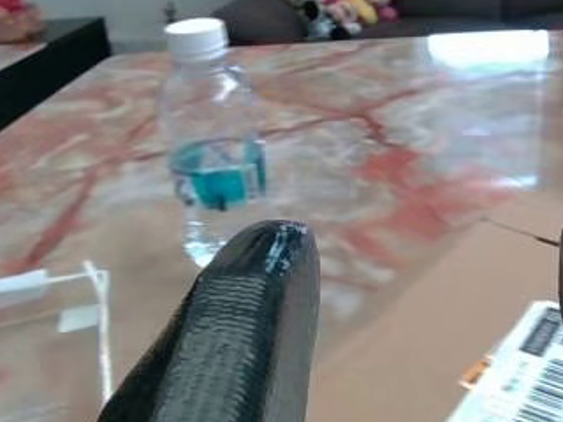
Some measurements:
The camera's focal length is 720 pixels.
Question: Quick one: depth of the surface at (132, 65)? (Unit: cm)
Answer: Looks like 89.5 cm.

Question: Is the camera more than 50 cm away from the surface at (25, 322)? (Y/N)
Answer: N

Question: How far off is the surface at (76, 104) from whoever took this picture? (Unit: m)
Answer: Roughly 0.768 m from the viewpoint.

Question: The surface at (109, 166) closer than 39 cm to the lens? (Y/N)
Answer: N

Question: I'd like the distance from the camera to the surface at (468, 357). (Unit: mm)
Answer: I'd say 296 mm.

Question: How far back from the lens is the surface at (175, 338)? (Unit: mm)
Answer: It's 69 mm away.

